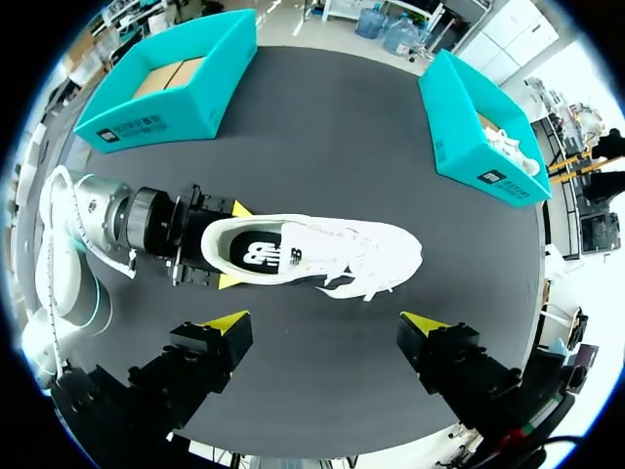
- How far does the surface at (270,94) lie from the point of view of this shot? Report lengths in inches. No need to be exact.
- Around 12 in
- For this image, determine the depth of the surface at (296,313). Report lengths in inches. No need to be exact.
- Around 11 in
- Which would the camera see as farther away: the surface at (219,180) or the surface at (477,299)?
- The surface at (477,299)
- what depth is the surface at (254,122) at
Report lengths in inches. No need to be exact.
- Around 12 in
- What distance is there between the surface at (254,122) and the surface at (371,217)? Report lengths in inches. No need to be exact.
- Around 10 in
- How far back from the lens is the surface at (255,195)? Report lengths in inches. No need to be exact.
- Around 12 in
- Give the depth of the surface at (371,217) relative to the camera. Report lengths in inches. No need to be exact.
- Around 13 in
